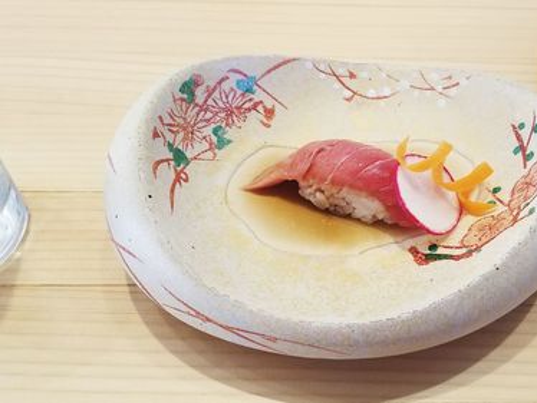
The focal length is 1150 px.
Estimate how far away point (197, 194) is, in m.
0.446
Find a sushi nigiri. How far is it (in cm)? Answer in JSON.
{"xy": [379, 182], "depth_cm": 43.8}
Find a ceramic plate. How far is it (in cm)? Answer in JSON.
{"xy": [325, 254], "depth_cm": 43.0}
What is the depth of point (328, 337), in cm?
37.3
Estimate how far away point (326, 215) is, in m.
0.453
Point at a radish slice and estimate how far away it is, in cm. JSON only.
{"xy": [427, 198], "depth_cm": 43.7}
